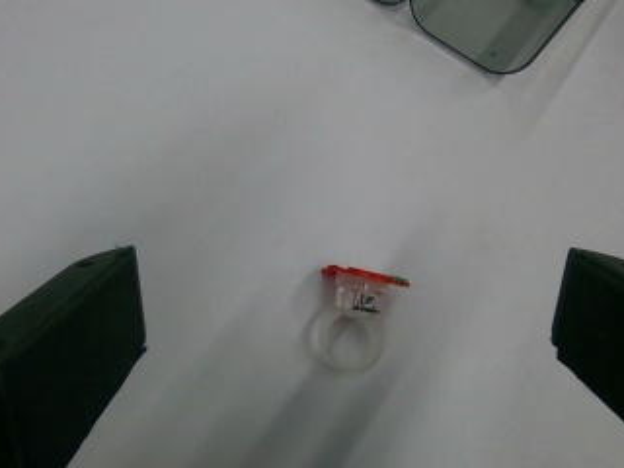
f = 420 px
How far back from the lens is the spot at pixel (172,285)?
0.143 m
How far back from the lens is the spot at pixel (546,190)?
0.177 m
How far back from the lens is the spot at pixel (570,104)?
0.197 m
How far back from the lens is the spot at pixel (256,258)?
0.150 m
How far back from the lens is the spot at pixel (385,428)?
0.135 m
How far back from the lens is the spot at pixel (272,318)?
0.143 m
